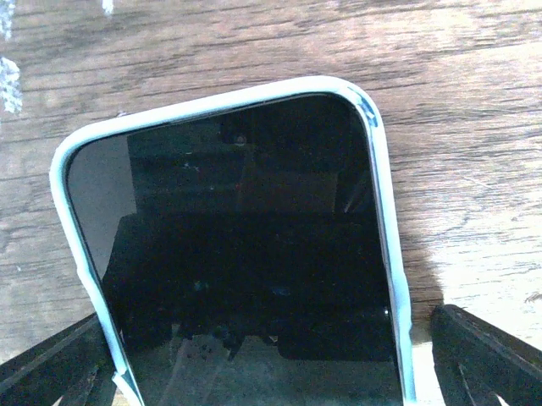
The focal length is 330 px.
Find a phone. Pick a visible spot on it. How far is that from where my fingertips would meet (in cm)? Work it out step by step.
Where the fingertips would meet: at (276, 326), depth: about 9.5 cm
Phone: at (229, 220), depth: about 8.4 cm
Forward = object depth - fingertip depth = 8.4 - 9.5 = -1.1 cm
Right of the fingertips: about -1.2 cm
Down from the fingertips: about -3.1 cm
Straight-line distance = sqrt(forward^2 + right^2 + down^2) = sqrt((-1.1)^2 + (-1.2)^2 + (-3.1)^2) = 3.5 cm
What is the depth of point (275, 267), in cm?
8.7
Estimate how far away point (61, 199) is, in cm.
8.4
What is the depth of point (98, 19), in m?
0.077
